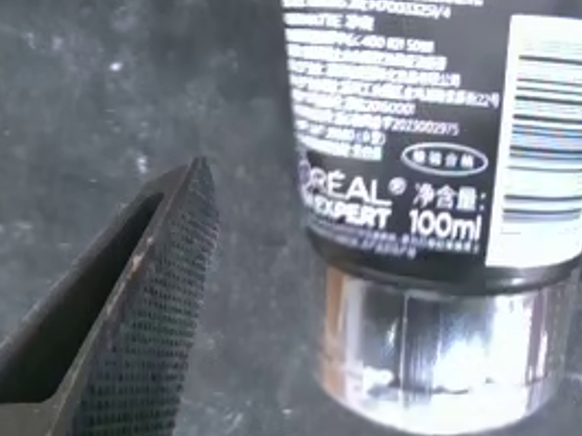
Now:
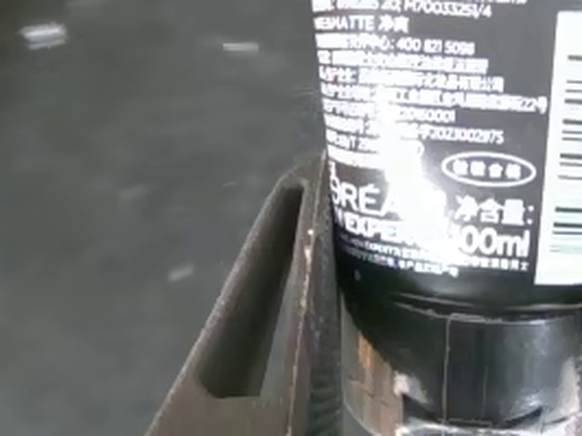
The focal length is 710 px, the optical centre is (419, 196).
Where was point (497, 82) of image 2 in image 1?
moved
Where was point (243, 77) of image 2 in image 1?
out of view
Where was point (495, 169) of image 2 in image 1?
moved
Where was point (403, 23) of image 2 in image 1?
moved
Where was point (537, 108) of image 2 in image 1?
moved
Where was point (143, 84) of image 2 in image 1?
out of view
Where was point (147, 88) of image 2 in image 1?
out of view
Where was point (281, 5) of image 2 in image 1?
out of view
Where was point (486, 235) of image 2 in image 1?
moved
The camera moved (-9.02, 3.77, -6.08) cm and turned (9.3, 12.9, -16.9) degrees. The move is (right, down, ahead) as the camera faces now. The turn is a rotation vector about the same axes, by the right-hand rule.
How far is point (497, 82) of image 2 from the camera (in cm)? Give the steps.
Same point in image 1: it moved, so can't triangulate
Depth by eye ≈ 8.4 cm
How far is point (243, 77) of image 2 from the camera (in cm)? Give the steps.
Same point in image 1: out of view, so can't triangulate
Depth by eye ≈ 19.5 cm
